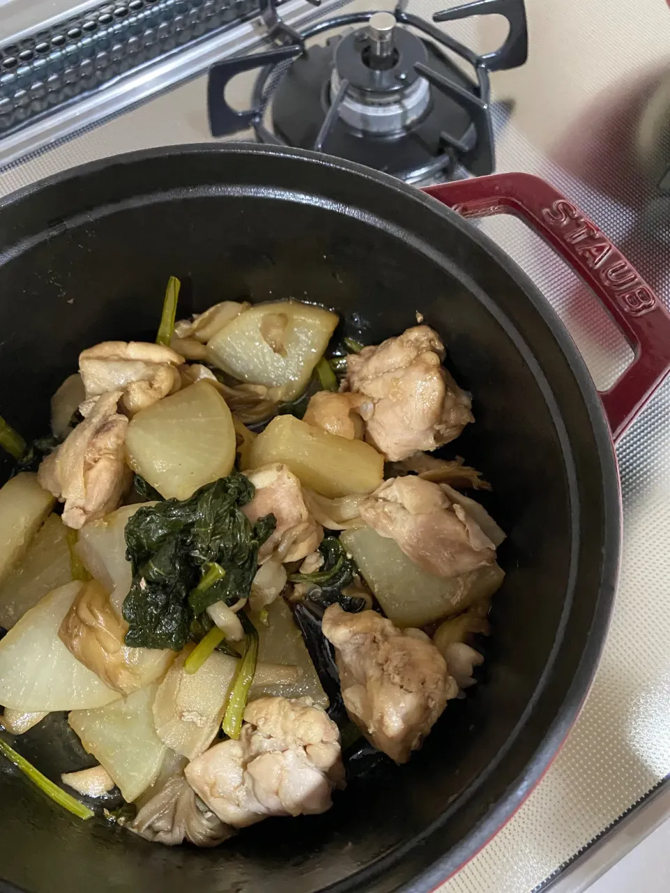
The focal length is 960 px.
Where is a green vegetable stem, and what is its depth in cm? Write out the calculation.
Pixel: (241, 683)
Edges: (229, 737), (252, 624)
Apparent span = √((252 - 229)² + (737 - 624)²) = 115 px
True span ≈ 4.5 cm
Depth = focal length · true span / apparent span = 960 · 4.5 / 115 = 37.6 cm
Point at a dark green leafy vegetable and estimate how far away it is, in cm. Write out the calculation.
Pixel: (188, 559)
Edges: (128, 643), (248, 481)
Apparent span = √((248 - 128)² + (643 - 481)²) = 202 px
True span ≈ 7.8 cm
Depth = focal length · true span / apparent span = 960 · 7.8 / 202 = 37.1 cm
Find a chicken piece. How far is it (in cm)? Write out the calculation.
Pixel: (271, 764)
Edges: (200, 797), (338, 733)
Apparent span = √((338 - 200)² + (797 - 733)²) = 152 px
True span ≈ 5.7 cm
Depth = focal length · true span / apparent span = 960 · 5.7 / 152 = 36.0 cm
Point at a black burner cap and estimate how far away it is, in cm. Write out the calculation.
Pixel: (373, 76)
Edges: (335, 63), (427, 60)
Apparent span = √((427 - 335)² + (63 - 60)²) = 92 px
True span ≈ 4.3 cm
Depth = focal length · true span / apparent span = 960 · 4.3 / 92 = 44.9 cm
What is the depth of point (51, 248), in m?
0.385
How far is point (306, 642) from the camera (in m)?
0.398
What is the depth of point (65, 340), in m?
0.421
